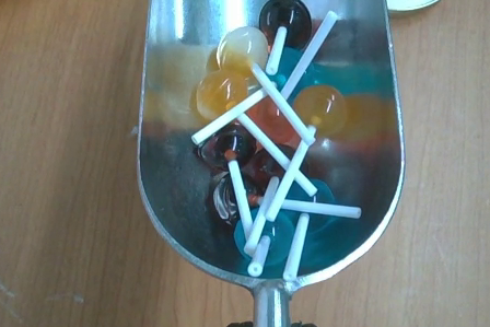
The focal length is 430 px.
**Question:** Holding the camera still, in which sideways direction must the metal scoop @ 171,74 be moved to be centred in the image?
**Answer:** right

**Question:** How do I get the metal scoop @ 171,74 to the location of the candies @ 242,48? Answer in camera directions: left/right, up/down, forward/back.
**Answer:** right 2.4 cm; up 1.2 cm; forward 0.9 cm

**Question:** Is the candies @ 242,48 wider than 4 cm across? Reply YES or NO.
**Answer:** NO

